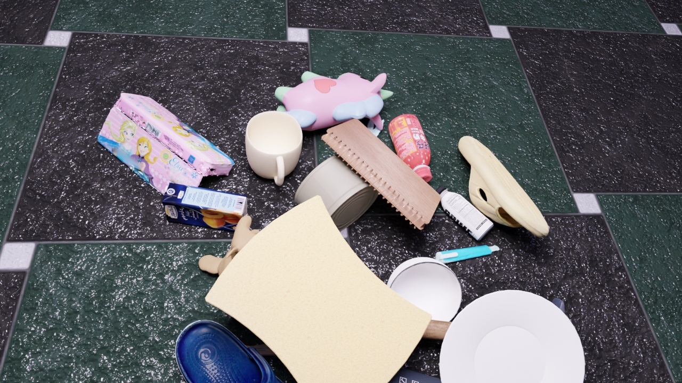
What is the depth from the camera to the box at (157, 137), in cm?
87.6
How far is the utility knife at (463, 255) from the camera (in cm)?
84.5
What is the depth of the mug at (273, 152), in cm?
85.6
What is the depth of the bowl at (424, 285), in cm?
75.8
